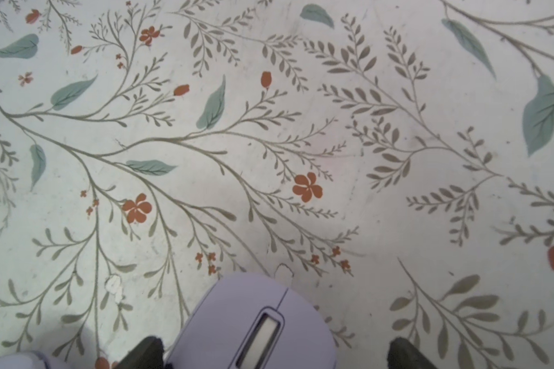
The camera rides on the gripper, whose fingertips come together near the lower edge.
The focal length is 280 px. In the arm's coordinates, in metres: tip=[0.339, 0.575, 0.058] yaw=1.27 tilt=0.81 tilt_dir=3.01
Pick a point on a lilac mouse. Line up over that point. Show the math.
Lilac mouse: at (252, 363)
Spot straight below the gripper: (277, 356)
Error right in the picture ~ -0.009 m
Error up in the picture ~ -0.003 m
Picture right, in the arm's axes = (cos(yaw), sin(yaw)) = (cos(1.27), sin(1.27)) = (0.296, 0.955)
Picture up, in the arm's axes = (-sin(yaw), cos(yaw)) = (-0.955, 0.296)
Move = error right * picture right + error up * picture up = -0.009 * (0.296, 0.955) + (-0.003) * (-0.955, 0.296) = (0.000, -0.009) m
New position = tip + move = (0.339, 0.575) + (0.000, -0.009) = (0.339, 0.566) m
Distance to move = sqrt(0.000**2 + (-0.009)**2) = 0.009 m
Already lined up (within 0.02 m)? 0.009 < 0.02, so yes
